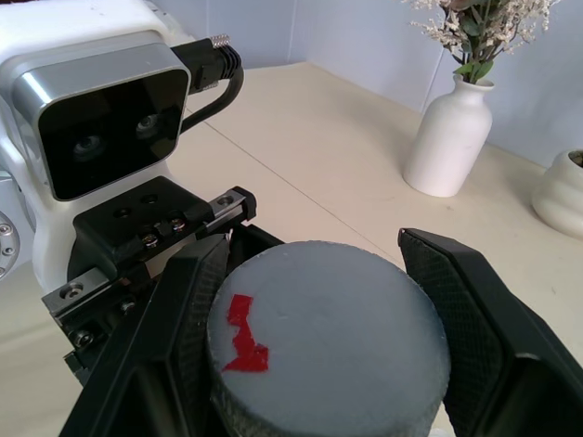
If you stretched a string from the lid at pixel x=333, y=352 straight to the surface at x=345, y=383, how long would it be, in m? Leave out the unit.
0.006

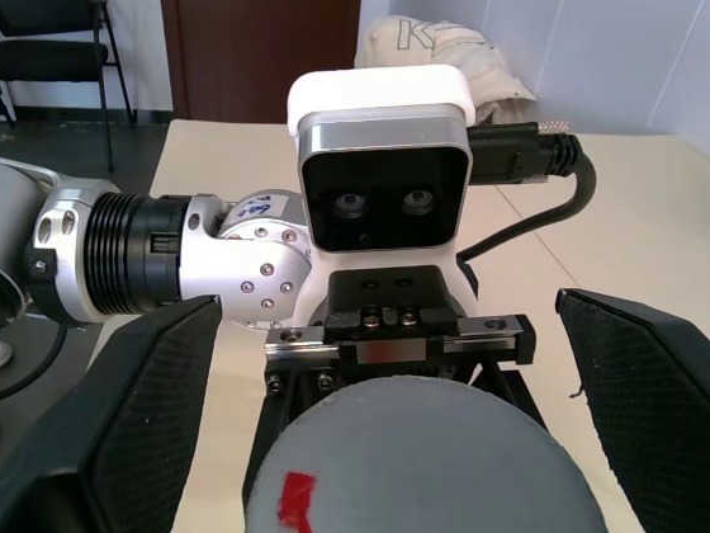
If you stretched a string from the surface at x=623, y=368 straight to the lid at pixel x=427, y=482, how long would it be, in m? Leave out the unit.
0.038

